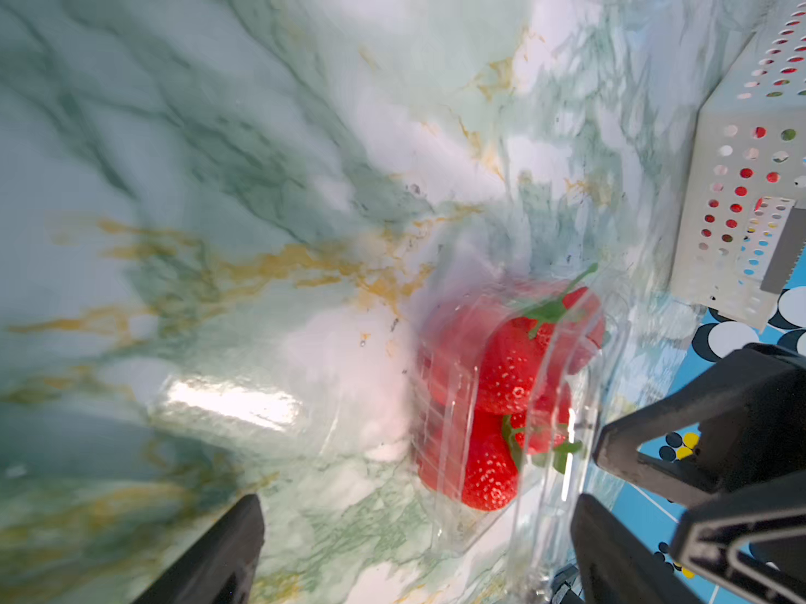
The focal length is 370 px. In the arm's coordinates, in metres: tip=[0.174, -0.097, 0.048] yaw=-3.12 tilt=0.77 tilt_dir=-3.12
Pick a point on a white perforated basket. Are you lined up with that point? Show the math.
White perforated basket: at (780, 119)
Where the gripper would land if lowered vertically: (328, 432)
Error right in the picture ~ 0.310 m
Error up in the picture ~ 0.083 m
Picture right, in the arm's axes = (cos(yaw), sin(yaw)) = (cos(-3.12), sin(-3.12)) = (-1.000, -0.022)
Picture up, in the arm's axes = (-sin(yaw), cos(yaw)) = (0.022, -1.000)
Move = error right * picture right + error up * picture up = 0.310 * (-1.000, -0.022) + 0.083 * (0.022, -1.000) = (-0.308, -0.090) m
New position = tip + move = (0.174, -0.097) + (-0.308, -0.090) = (-0.134, -0.187) m
Length of the move = sqrt((-0.308)**2 + (-0.090)**2) = 0.321 m
Lined up (within 0.02 m)? 0.321 >= 0.02, so no
